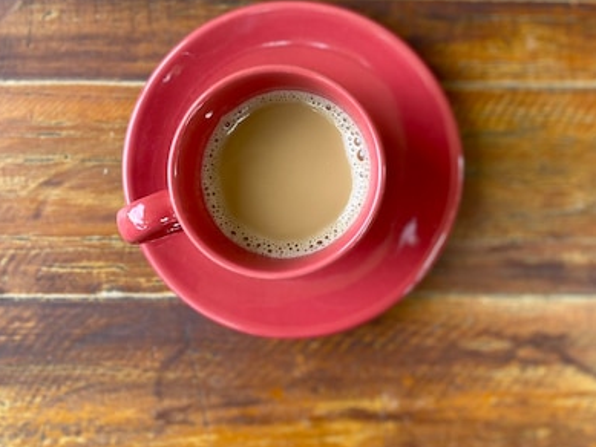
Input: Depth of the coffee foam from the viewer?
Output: 53.5 centimetres
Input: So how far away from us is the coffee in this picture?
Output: 53.4 centimetres
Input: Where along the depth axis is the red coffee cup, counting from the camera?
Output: 51.9 centimetres
